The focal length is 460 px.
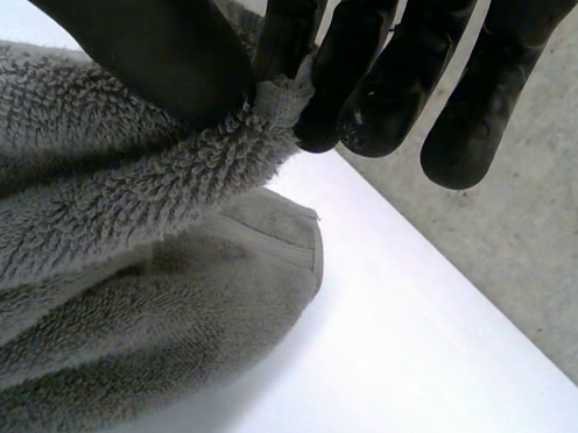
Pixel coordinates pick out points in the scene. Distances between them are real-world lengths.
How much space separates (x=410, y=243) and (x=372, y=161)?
0.430 ft

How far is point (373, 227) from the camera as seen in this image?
0.544 m

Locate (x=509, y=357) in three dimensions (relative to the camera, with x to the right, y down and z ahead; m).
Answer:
(0.252, 0.162, 0.518)

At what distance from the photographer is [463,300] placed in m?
0.547

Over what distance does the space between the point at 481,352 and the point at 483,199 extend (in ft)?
0.620

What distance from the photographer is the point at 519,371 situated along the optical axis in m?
0.510

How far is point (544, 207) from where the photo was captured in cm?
53.8

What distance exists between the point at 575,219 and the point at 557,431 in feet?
0.766

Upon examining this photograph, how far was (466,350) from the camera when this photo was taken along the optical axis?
477 mm

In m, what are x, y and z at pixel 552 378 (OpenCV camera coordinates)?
(0.318, 0.196, 0.546)

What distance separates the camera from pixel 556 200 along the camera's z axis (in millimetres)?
530

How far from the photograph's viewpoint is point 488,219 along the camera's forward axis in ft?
1.880

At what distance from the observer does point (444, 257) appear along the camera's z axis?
1.977 ft

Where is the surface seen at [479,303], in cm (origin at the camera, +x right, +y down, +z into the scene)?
(23.8, 10.9, 56.8)

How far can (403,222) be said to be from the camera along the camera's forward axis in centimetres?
60.4

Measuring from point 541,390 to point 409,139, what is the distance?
0.335m
